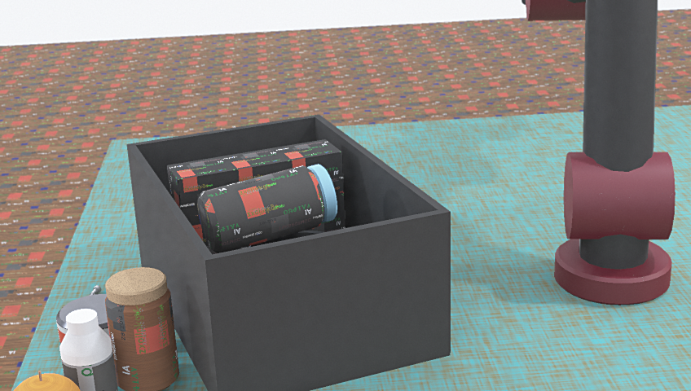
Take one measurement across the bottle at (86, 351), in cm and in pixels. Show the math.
Real size ≈ 4.9 cm
Edges: (61, 355), (112, 348)
Apparent size = √((112 - 61)² + (355 - 348)²) = 51 px
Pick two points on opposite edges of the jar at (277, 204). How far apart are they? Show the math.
Real size ≈ 14.9 cm
Edges: (201, 225), (334, 190)
Apparent size = √((334 - 201)² + (225 - 190)²) = 138 px
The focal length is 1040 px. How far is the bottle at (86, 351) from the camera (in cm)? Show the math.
Depth = focal length · real size / apparent size = 1040 · 4.9 / 51 = 99.9 cm
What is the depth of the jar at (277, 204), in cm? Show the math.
Depth = focal length · real size / apparent size = 1040 · 14.9 / 138 = 112.3 cm
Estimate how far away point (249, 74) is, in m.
4.751
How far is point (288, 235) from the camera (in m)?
1.193
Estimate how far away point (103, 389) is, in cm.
103.4
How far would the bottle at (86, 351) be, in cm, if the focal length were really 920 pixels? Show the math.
Depth = focal length · real size / apparent size = 920 · 4.9 / 51 = 88.4 cm
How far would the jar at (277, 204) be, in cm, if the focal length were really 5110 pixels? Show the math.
Depth = focal length · real size / apparent size = 5110 · 14.9 / 138 = 551.7 cm
